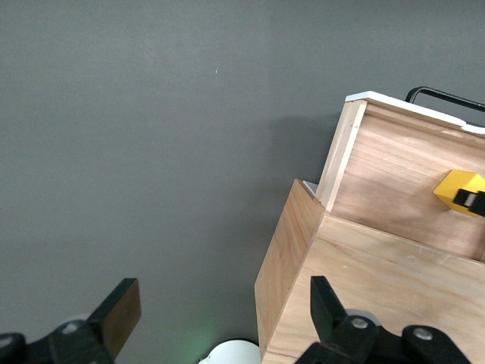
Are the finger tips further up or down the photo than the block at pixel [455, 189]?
Down
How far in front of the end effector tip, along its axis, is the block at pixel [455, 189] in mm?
270 mm
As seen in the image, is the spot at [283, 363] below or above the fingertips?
Below
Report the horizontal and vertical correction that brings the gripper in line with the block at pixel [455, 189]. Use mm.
Right 322 mm, up 32 mm
